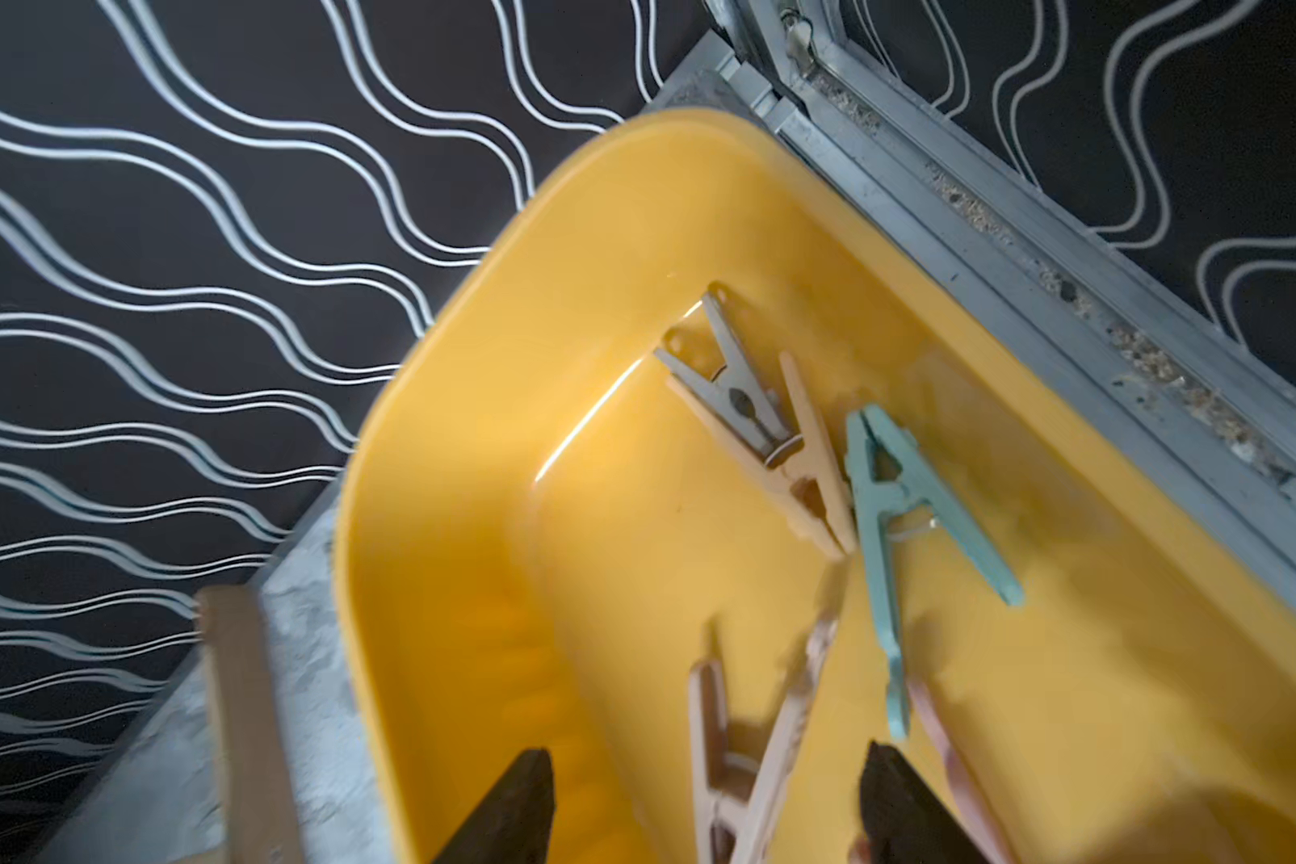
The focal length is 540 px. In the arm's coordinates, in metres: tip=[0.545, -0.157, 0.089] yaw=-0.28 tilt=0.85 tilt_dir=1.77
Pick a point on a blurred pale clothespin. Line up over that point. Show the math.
Blurred pale clothespin: pixel (778, 761)
Where the gripper would land: (818, 734)
Gap right in the image ≈ -0.009 m
Gap up in the image ≈ -0.006 m
Image right, in the arm's axes = (cos(yaw), sin(yaw)) = (cos(-0.28), sin(-0.28)) = (0.961, -0.276)
Image up, in the arm's axes = (-sin(yaw), cos(yaw)) = (0.276, 0.961)
Move = gap right × image right + gap up × image up = -0.009 × (0.961, -0.276) + (-0.006) × (0.276, 0.961) = (-0.010, -0.003) m
Goal = tip + move = (0.545, -0.157) + (-0.010, -0.003) = (0.535, -0.160) m
Length of the move = √((-0.010)² + (-0.003)²) = 0.010 m
Lined up before the move (within 0.02 m)? 0.010 < 0.02, so yes
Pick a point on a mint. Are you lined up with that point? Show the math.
Mint: pixel (892, 494)
Where the gripper would land: (818, 734)
Gap right in the image ≈ 0.025 m
Gap up in the image ≈ 0.056 m
Image right, in the arm's axes = (cos(yaw), sin(yaw)) = (cos(-0.28), sin(-0.28)) = (0.961, -0.276)
Image up, in the arm's axes = (-sin(yaw), cos(yaw)) = (0.276, 0.961)
Move = gap right × image right + gap up × image up = 0.025 × (0.961, -0.276) + 0.056 × (0.276, 0.961) = (0.039, 0.047) m
Goal = tip + move = (0.545, -0.157) + (0.039, 0.047) = (0.584, -0.110) m
Length of the move = √(0.039² + 0.047²) = 0.061 m
Lined up (within 0.02 m)? 0.061 ≥ 0.02, so no
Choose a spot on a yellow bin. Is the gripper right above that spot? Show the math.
Yellow bin: pixel (430, 470)
Where the gripper would land: (818, 734)
Gap right in the image ≈ -0.115 m
Gap up in the image ≈ 0.072 m
Image right, in the arm's axes = (cos(yaw), sin(yaw)) = (cos(-0.28), sin(-0.28)) = (0.961, -0.276)
Image up, in the arm's axes = (-sin(yaw), cos(yaw)) = (0.276, 0.961)
Move = gap right × image right + gap up × image up = -0.115 × (0.961, -0.276) + 0.072 × (0.276, 0.961) = (-0.091, 0.101) m
Goal = tip + move = (0.545, -0.157) + (-0.091, 0.101) = (0.454, -0.056) m
Length of the move = √((-0.091)² + 0.101²) = 0.136 m
Lined up (within 0.02 m)? 0.136 ≥ 0.02, so no
